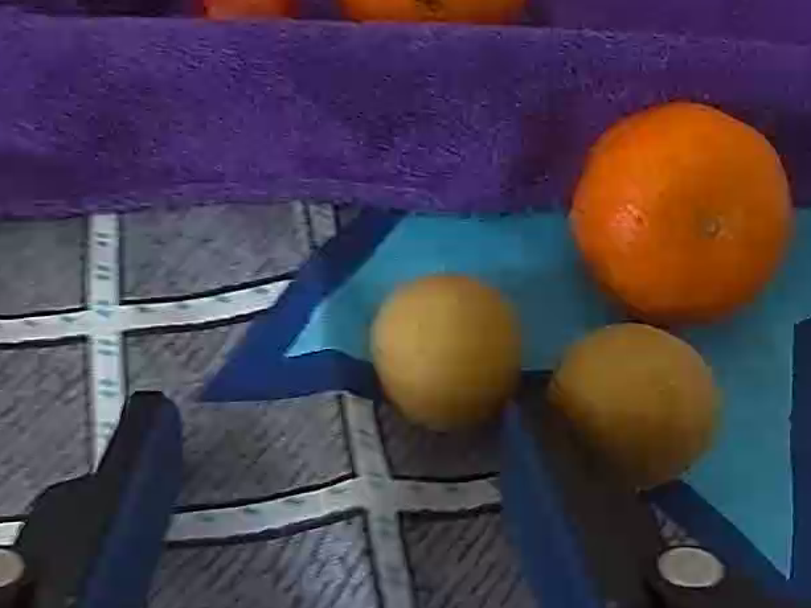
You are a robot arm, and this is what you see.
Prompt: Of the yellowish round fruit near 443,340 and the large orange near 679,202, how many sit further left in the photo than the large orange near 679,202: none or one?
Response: one

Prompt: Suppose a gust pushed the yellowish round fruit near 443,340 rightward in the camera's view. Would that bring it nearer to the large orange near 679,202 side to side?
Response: yes

